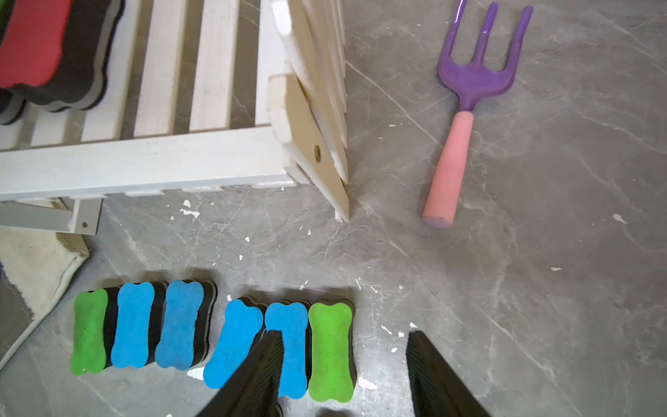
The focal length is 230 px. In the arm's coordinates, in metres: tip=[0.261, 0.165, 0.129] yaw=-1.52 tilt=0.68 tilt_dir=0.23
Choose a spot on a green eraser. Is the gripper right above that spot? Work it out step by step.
Green eraser: pixel (332, 379)
Where the gripper would land: (360, 297)
Gap right in the image: about -0.022 m
Gap up in the image: about -0.057 m
Image right, in the arm's axes = (cos(yaw), sin(yaw)) = (cos(-1.52), sin(-1.52)) = (0.051, -0.999)
Image up, in the arm's axes = (-sin(yaw), cos(yaw)) = (0.999, 0.051)
Move = gap right * image right + gap up * image up = -0.022 * (0.051, -0.999) + (-0.057) * (0.999, 0.051) = (-0.058, 0.019) m
Goal = tip + move = (0.261, 0.165) + (-0.058, 0.019) = (0.203, 0.184) m
Length of the move = sqrt((-0.058)^2 + 0.019^2) = 0.061 m
Lined up (within 0.02 m)? 0.061 >= 0.02, so no
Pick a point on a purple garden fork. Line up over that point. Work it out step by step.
Purple garden fork: pixel (476, 83)
Where the gripper would land: (360, 297)
Gap right in the image: about 0.114 m
Gap up in the image: about 0.191 m
Image right, in the arm's axes = (cos(yaw), sin(yaw)) = (cos(-1.52), sin(-1.52)) = (0.051, -0.999)
Image up, in the arm's axes = (-sin(yaw), cos(yaw)) = (0.999, 0.051)
Move = gap right * image right + gap up * image up = 0.114 * (0.051, -0.999) + 0.191 * (0.999, 0.051) = (0.197, -0.104) m
Goal = tip + move = (0.261, 0.165) + (0.197, -0.104) = (0.458, 0.061) m
Length of the move = sqrt(0.197^2 + (-0.104)^2) = 0.223 m
Lined up before moving (within 0.02 m)? 0.223 >= 0.02, so no
